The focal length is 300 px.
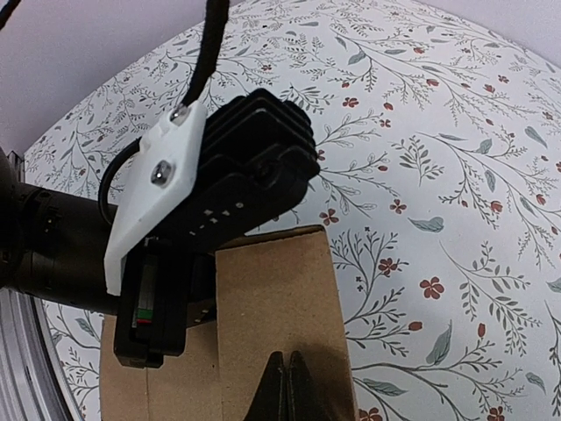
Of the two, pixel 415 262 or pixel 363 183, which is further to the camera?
pixel 363 183

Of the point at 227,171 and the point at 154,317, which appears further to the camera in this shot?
the point at 154,317

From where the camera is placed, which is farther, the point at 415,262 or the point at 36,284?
the point at 415,262

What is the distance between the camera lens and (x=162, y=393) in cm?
16.9

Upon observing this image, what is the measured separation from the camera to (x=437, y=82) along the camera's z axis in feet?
0.95

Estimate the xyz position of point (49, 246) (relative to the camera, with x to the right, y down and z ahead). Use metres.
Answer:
(-0.101, 0.017, 0.103)

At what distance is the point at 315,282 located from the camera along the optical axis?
10.9 centimetres

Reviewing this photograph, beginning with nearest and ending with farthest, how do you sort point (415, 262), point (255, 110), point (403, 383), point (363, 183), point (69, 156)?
point (255, 110) → point (403, 383) → point (415, 262) → point (363, 183) → point (69, 156)

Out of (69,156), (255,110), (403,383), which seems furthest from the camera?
(69,156)

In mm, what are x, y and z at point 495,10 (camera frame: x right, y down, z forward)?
(338, -312, 314)

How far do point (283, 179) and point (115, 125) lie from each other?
0.38 metres

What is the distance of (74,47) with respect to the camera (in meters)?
0.39

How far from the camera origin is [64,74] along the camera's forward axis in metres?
0.41

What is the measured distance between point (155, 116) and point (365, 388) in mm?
360

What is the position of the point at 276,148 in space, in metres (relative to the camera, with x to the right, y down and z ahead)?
(-0.001, -0.015, 0.074)

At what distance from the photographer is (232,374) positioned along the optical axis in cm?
9.6

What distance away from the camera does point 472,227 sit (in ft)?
0.65

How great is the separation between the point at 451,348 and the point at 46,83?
26.30 inches

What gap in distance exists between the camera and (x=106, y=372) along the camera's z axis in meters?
0.18

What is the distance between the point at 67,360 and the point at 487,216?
14.86 inches

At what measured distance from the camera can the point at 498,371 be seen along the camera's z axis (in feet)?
0.47

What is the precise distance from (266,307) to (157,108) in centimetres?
33.5

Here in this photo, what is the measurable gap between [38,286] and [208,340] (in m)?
0.11
